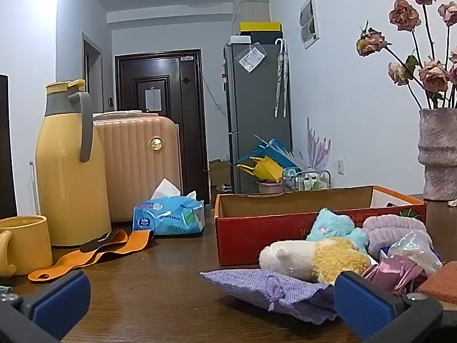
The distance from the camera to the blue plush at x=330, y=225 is 49 centimeters.
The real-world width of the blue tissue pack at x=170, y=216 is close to 7 centimeters.
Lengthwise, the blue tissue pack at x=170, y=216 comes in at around 13 centimeters.
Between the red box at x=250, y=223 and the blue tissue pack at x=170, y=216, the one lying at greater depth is the blue tissue pack.
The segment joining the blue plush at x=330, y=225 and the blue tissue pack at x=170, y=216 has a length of 32 centimeters.
